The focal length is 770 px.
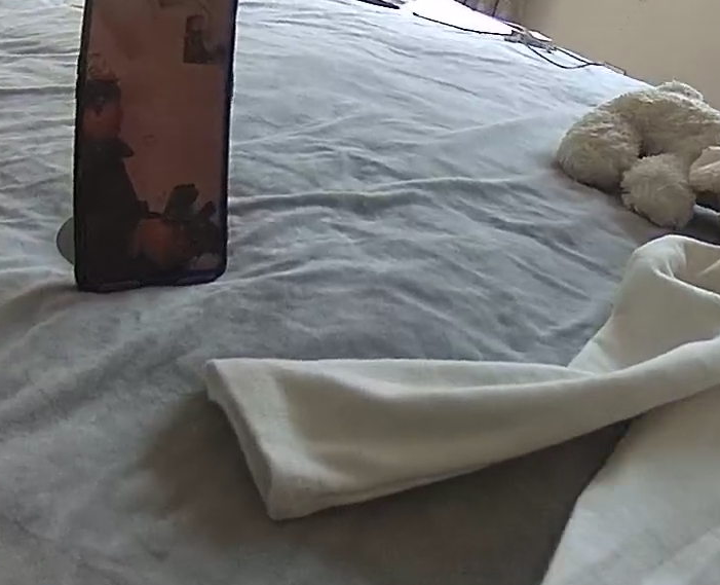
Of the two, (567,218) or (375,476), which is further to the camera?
(567,218)

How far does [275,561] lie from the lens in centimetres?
21.8

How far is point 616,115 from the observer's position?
0.700m

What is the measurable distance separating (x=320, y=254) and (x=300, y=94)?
1.101 ft

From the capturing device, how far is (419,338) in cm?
34.5

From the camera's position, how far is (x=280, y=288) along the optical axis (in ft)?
1.166

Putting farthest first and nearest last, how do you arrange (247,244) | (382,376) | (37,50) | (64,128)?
(37,50), (64,128), (247,244), (382,376)

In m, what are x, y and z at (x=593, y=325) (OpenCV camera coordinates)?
(0.125, 0.016, 0.403)

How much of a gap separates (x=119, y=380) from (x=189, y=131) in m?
0.130

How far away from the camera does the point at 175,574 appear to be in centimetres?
20.5

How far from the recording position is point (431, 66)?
98.6 centimetres

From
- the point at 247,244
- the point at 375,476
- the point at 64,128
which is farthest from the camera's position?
the point at 64,128

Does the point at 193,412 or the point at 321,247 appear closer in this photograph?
the point at 193,412

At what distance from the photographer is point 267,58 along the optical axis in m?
0.798

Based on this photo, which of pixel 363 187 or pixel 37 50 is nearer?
pixel 363 187

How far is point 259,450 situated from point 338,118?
1.480 ft

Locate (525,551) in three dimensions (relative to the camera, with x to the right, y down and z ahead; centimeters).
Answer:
(5.4, 8.6, 24.1)

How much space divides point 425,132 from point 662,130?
22.5cm

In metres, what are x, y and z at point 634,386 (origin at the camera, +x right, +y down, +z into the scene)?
(0.105, 0.035, 0.282)

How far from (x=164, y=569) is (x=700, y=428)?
0.224 metres

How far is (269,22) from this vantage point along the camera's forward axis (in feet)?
3.333

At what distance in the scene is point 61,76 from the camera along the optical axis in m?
0.604

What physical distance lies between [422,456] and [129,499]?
0.322 ft
